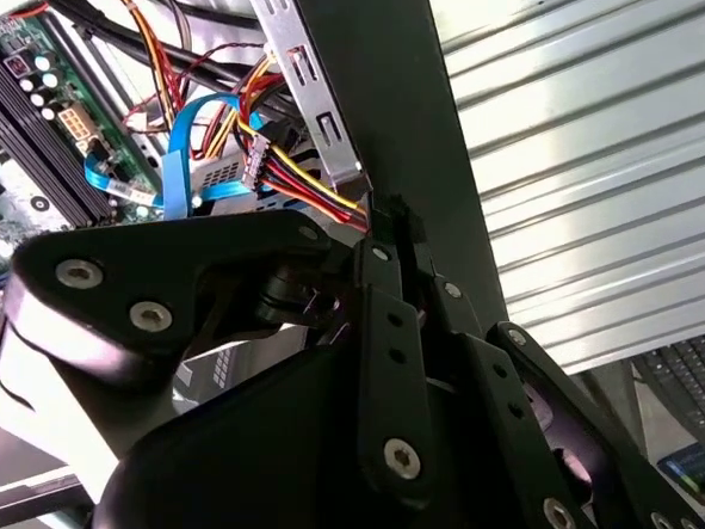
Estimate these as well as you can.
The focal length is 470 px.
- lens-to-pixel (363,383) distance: 8 centimetres
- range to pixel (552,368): 11 centimetres
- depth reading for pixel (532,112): 34 centimetres
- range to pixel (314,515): 6 centimetres
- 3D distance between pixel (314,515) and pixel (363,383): 2 centimetres
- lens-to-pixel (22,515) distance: 28 centimetres
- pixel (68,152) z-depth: 30 centimetres
